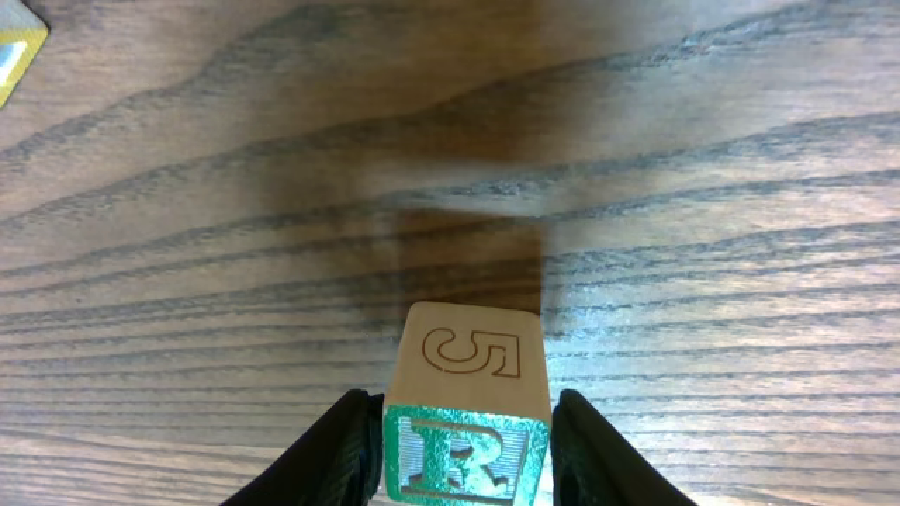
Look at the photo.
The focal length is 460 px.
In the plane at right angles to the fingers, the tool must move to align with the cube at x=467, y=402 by 0.4 cm to the right and 1.2 cm up.
